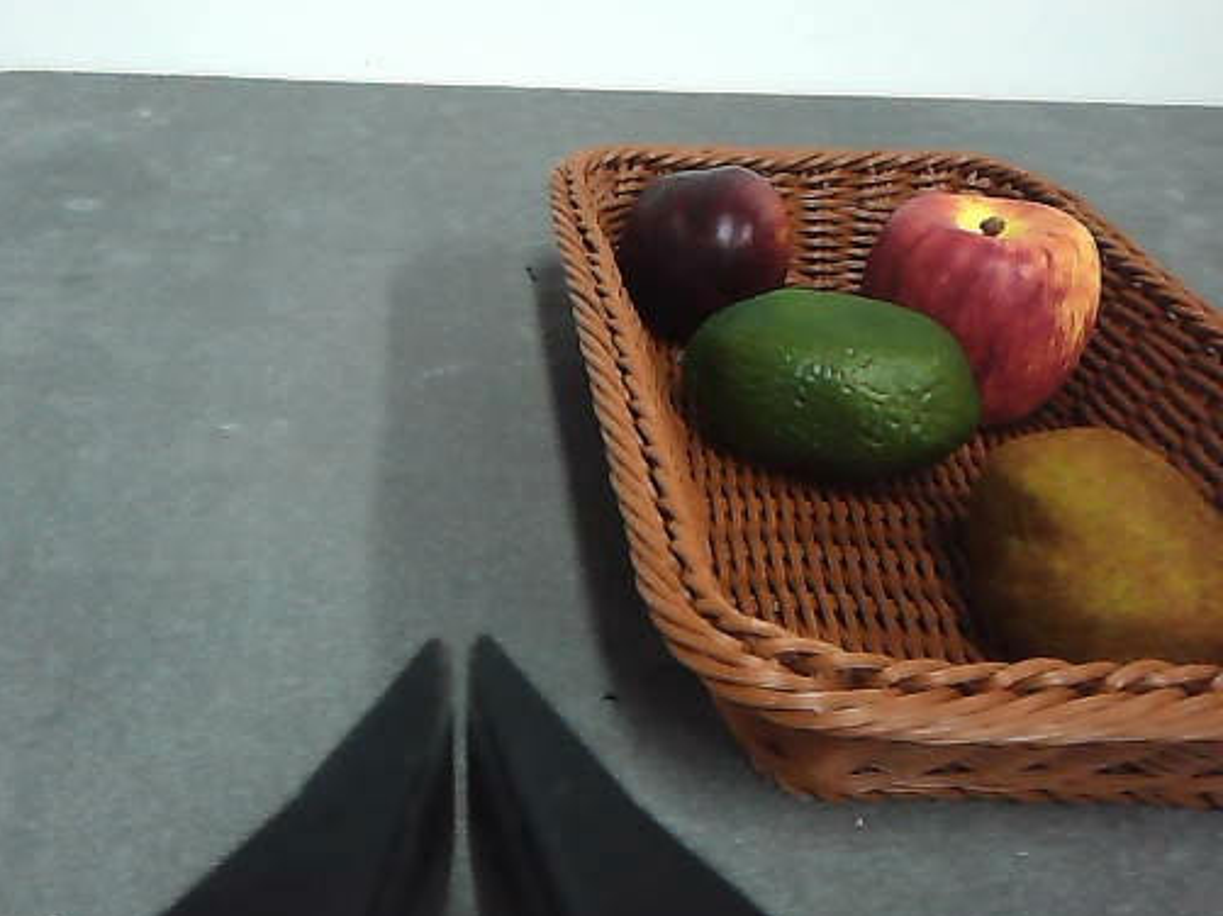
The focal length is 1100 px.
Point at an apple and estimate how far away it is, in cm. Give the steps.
Location: (997, 269)
Edges: (917, 196), (1072, 367)
Apparent span = √((1072 − 917)² + (367 − 196)²) = 231 px
True span ≈ 7.1 cm
Depth = focal length × true span / apparent span = 1100 × 7.1 / 231 = 33.8 cm
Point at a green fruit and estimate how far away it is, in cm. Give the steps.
Location: (814, 381)
Edges: (821, 472), (843, 293)
Apparent span = √((843 − 821)² + (472 − 293)²) = 180 px
True span ≈ 5.4 cm
Depth = focal length × true span / apparent span = 1100 × 5.4 / 180 = 33.0 cm
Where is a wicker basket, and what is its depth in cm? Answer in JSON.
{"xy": [810, 598], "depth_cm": 29.4}
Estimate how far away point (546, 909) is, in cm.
7.4
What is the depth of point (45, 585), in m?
0.299
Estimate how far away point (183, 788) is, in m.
0.247
